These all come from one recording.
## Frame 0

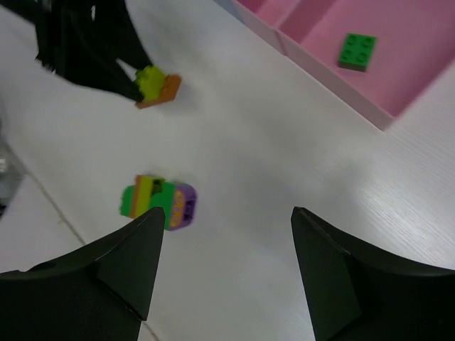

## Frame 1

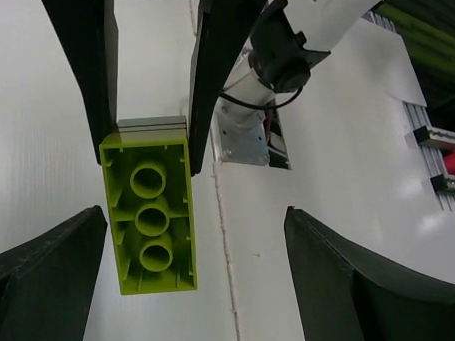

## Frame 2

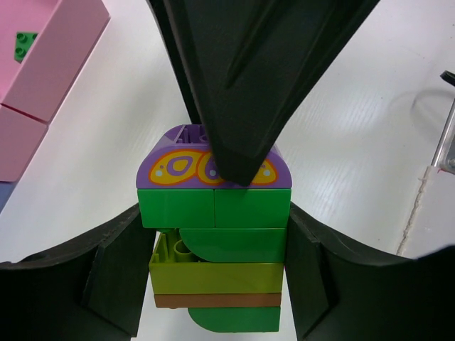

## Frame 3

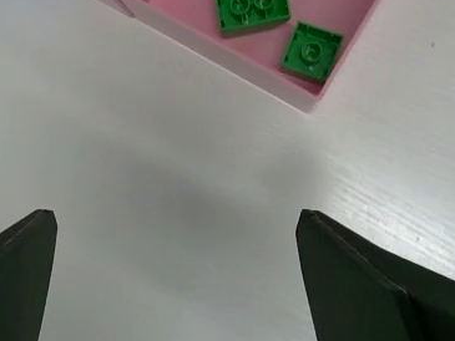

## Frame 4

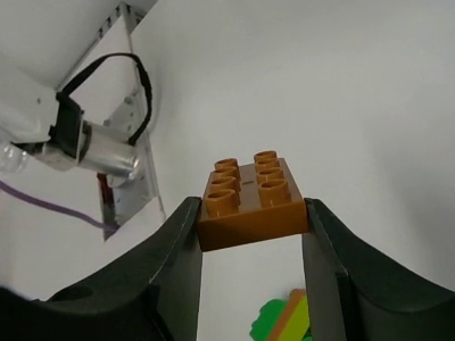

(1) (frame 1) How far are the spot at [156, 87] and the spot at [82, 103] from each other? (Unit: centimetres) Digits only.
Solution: 10.3
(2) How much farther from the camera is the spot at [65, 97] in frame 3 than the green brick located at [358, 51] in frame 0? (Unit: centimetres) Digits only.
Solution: 6.3
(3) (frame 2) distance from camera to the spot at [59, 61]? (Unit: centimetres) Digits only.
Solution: 28.4
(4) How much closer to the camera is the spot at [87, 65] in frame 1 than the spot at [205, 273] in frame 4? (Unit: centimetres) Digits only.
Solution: 37.6
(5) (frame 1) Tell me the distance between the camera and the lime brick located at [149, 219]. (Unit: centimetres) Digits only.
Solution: 15.6
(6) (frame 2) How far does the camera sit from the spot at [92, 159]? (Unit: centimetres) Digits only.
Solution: 31.1
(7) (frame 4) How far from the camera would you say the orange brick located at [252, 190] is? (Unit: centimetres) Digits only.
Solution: 14.6
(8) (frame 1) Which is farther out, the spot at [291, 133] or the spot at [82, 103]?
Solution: spot at [291, 133]
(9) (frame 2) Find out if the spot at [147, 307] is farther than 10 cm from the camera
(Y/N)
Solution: Y
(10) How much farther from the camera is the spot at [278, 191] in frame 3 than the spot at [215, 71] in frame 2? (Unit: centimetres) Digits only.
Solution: 26.5
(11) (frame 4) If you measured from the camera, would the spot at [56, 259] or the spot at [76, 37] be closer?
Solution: spot at [56, 259]
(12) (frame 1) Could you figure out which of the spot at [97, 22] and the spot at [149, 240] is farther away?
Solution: spot at [149, 240]
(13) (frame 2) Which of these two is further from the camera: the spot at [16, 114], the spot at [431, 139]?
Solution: spot at [431, 139]
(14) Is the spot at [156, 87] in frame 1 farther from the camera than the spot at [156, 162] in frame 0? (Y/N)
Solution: Y
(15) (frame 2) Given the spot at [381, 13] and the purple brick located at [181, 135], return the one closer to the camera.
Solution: purple brick located at [181, 135]
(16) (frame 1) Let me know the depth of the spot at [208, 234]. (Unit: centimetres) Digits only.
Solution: 45.7
